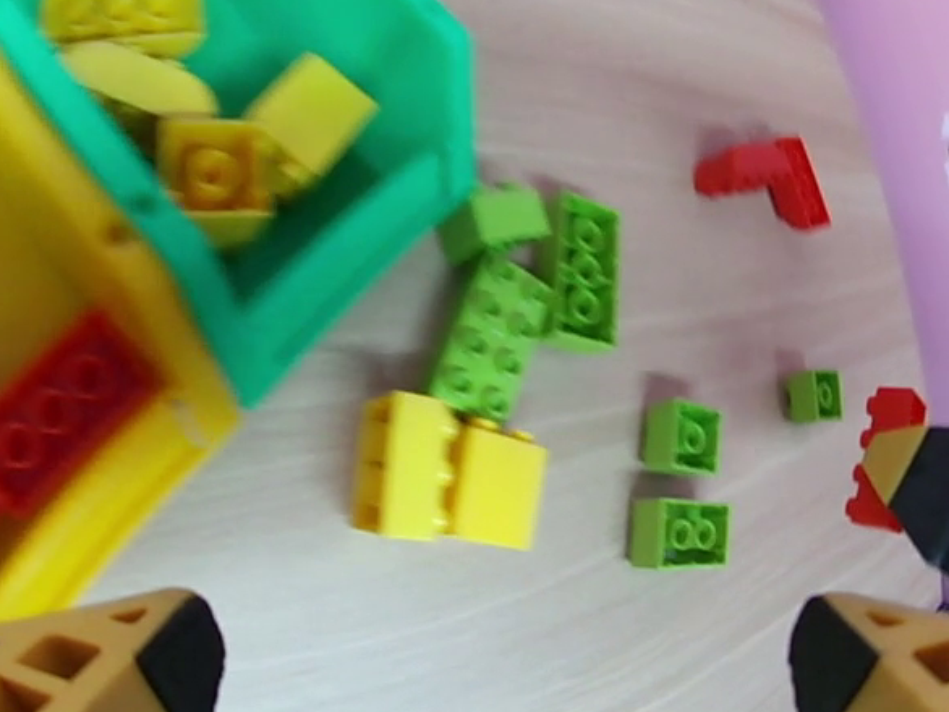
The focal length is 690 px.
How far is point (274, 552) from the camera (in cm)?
21.5
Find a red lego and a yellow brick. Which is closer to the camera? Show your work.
Red lego: at (88, 382), depth ≈ 17.4 cm
Yellow brick: at (407, 431), depth ≈ 21.9 cm
Comparison: 17.4 < 21.9
Closer: red lego
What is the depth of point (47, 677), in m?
0.059
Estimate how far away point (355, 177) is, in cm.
25.9
